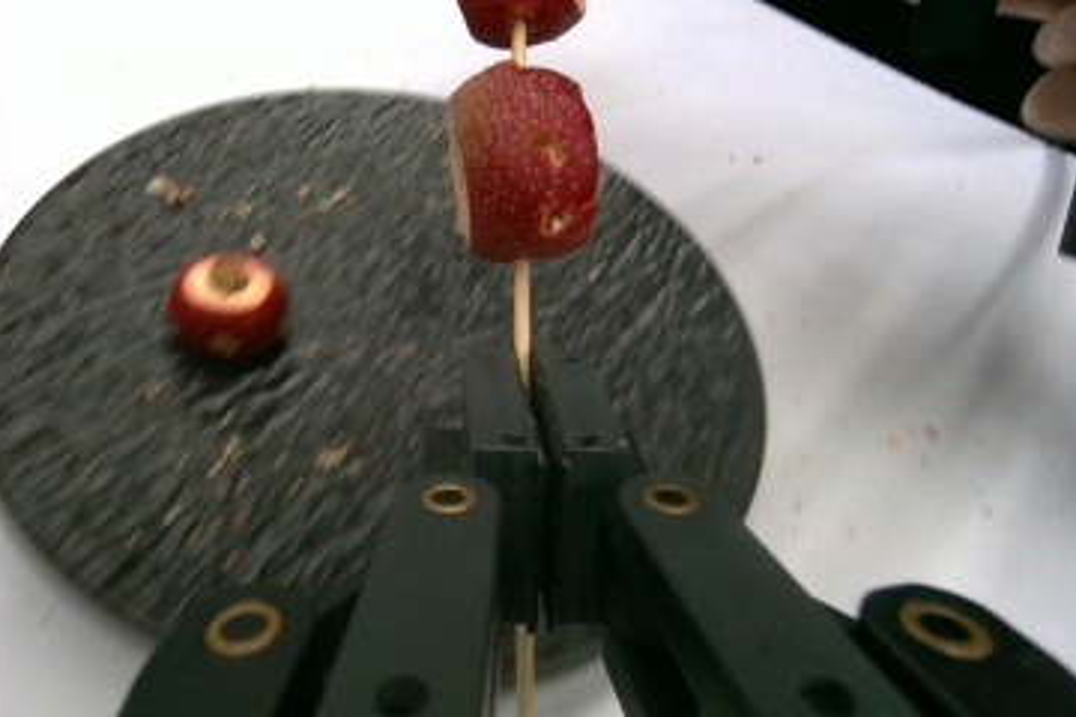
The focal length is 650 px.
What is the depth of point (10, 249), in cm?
16.7
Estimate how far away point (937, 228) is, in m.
0.295
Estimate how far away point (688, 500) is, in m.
0.071
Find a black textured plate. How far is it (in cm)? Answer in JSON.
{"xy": [195, 476], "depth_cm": 14.6}
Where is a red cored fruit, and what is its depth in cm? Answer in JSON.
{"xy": [521, 126], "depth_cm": 7.8}
